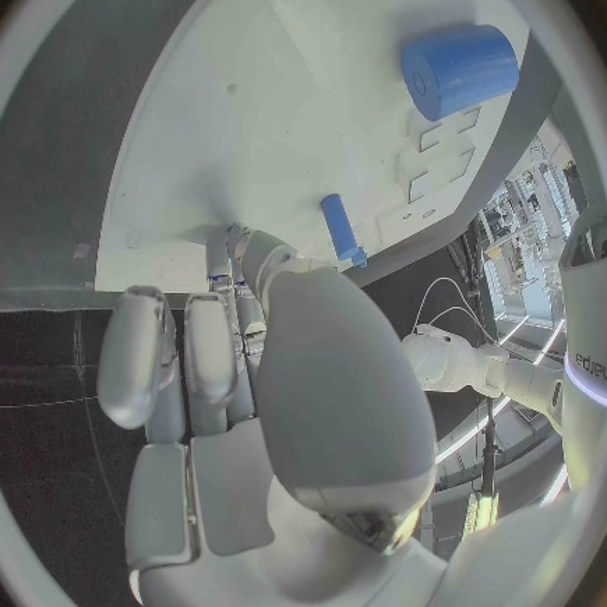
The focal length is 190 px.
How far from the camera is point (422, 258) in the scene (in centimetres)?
66.8

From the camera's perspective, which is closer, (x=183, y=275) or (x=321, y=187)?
(x=321, y=187)

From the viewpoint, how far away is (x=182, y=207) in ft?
0.326

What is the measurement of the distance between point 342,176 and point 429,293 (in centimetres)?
72.0

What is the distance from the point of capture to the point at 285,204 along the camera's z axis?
0.140 meters

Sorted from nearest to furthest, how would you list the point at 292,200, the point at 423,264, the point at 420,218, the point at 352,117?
1. the point at 352,117
2. the point at 292,200
3. the point at 420,218
4. the point at 423,264

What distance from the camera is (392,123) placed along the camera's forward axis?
0.094 m

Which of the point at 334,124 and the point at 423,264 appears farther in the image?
the point at 423,264

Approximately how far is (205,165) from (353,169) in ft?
0.339

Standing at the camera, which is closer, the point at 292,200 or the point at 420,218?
the point at 292,200

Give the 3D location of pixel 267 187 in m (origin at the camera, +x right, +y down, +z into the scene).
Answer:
(-0.024, -0.063, 0.117)

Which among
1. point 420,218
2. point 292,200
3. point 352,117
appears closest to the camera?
point 352,117

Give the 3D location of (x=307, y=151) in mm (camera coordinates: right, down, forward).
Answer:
(4, -74, 101)

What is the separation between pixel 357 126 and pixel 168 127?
0.102 metres

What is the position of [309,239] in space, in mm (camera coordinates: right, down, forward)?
(7, -58, 207)

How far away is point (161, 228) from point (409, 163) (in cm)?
18.9

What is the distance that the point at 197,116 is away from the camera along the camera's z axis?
5.8 centimetres

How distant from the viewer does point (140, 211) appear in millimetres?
83

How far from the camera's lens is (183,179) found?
3.25 inches

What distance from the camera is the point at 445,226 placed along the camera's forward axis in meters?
0.370

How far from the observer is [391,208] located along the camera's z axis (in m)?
0.199

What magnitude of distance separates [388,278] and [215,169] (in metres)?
0.743

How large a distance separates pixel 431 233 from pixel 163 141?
50.5cm
